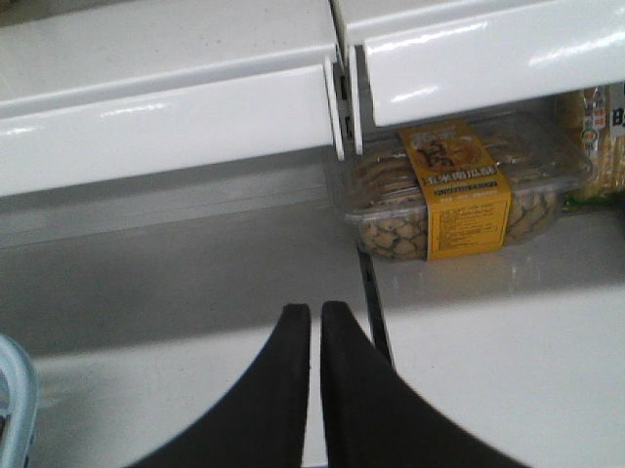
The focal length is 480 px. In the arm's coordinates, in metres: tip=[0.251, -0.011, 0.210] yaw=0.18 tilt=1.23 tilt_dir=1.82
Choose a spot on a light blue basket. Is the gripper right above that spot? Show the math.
Light blue basket: pixel (18, 377)
Spot straight below the gripper: (314, 338)
Error right in the image ≈ -0.204 m
Error up in the image ≈ 0.088 m (measured in the arm's xy plane; from this camera angle, the point appears below the landing spot)
Image right, in the arm's axes = (cos(yaw), sin(yaw)) = (cos(0.18), sin(0.18)) = (0.984, 0.179)
Image up, in the arm's axes = (-sin(yaw), cos(yaw)) = (-0.179, 0.984)
Move = error right * image right + error up * image up = -0.204 * (0.984, 0.179) + 0.088 * (-0.179, 0.984) = (-0.216, 0.050) m
New position = tip + move = (0.251, -0.011) + (-0.216, 0.050) = (0.035, 0.039) m
Length of the move = sqrt((-0.216)^2 + 0.050^2) = 0.222 m
Lined up (within 0.02 m)? 0.222 >= 0.02, so no
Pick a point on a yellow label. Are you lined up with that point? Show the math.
Yellow label: pixel (465, 189)
Spot straight below the gripper: (314, 338)
Error right in the image ≈ 0.107 m
Error up in the image ≈ 0.273 m
Image right, in the arm's axes = (cos(yaw), sin(yaw)) = (cos(0.18), sin(0.18)) = (0.984, 0.179)
Image up, in the arm's axes = (-sin(yaw), cos(yaw)) = (-0.179, 0.984)
Move = error right * image right + error up * image up = 0.107 * (0.984, 0.179) + 0.273 * (-0.179, 0.984) = (0.056, 0.288) m
New position = tip + move = (0.251, -0.011) + (0.056, 0.288) = (0.307, 0.277) m
Length of the move = sqrt(0.056^2 + 0.288^2) = 0.293 m
Lined up (within 0.02 m)? 0.293 >= 0.02, so no
